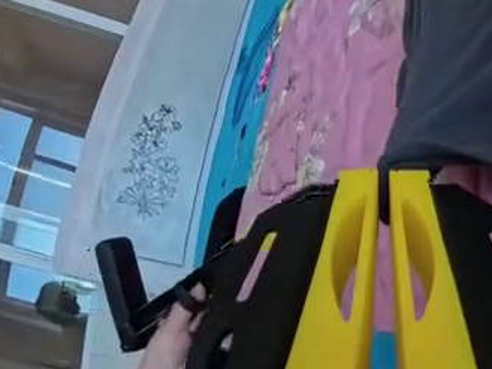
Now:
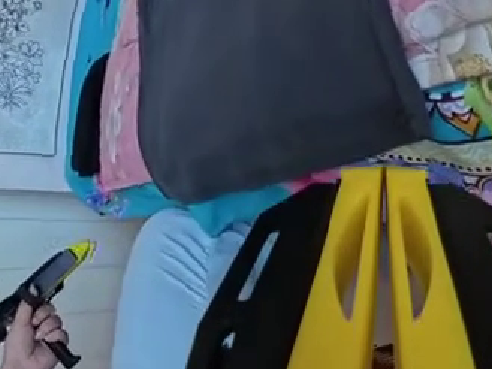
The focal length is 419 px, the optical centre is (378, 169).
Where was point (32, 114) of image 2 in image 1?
[163, 225]
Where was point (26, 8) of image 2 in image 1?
[164, 126]
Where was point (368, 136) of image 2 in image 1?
out of view
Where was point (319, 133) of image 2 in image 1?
hidden
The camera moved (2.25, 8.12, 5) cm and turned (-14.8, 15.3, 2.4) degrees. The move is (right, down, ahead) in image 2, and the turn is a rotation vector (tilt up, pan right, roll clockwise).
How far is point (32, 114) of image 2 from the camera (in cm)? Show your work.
In image 1: (163, 225)
Lens distortion: too large to triangulate
Depth ≈ 102.9 cm
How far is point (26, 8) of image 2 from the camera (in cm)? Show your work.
In image 1: (164, 126)
Lens distortion: too large to triangulate
Depth ≈ 100.7 cm
